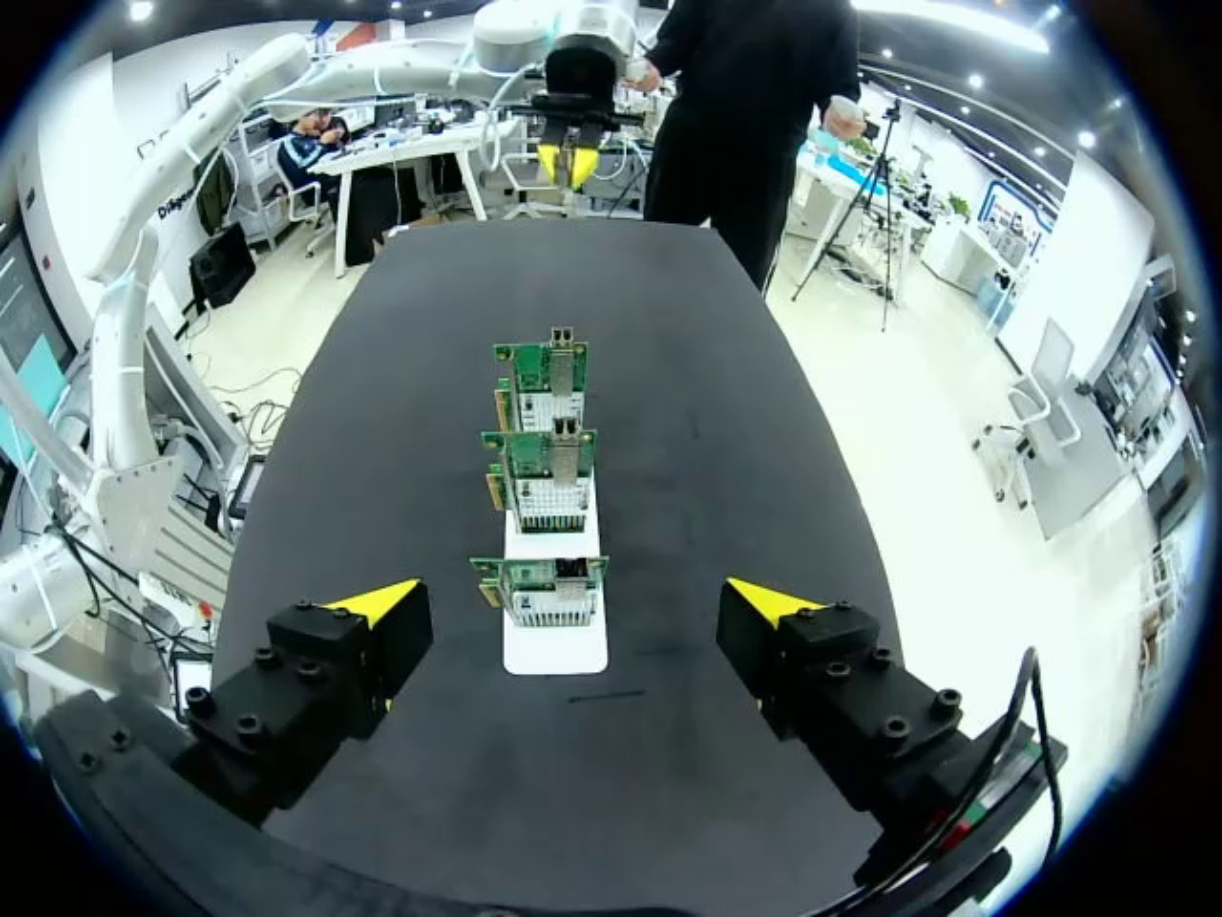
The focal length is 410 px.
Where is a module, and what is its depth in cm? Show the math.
Pixel: (541, 392)
Edges: (501, 379), (585, 379)
Span in the image = 585 - 501 = 84 px
Real span: about 6.2 cm
Depth = focal length * real span / span in the image = 410 * 6.2 / 84 = 30.3 cm
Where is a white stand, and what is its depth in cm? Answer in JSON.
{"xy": [537, 650], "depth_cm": 28.1}
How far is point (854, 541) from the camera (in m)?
0.335
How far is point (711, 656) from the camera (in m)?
0.279
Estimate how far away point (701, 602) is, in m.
0.307
